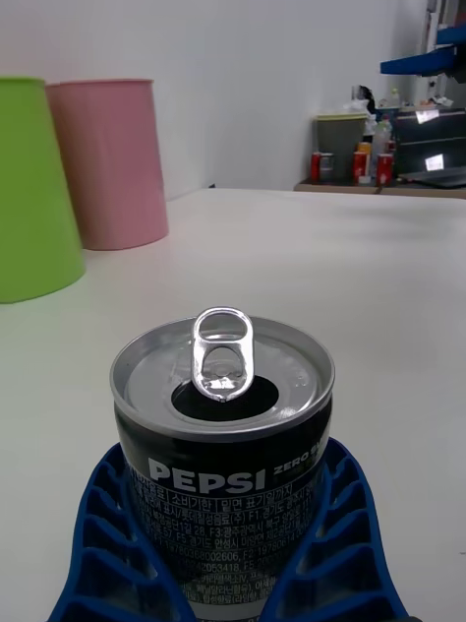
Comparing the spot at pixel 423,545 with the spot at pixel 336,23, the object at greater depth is the spot at pixel 336,23.
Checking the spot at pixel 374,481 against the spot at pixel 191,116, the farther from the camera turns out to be the spot at pixel 191,116.
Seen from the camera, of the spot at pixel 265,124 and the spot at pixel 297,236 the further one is the spot at pixel 265,124.
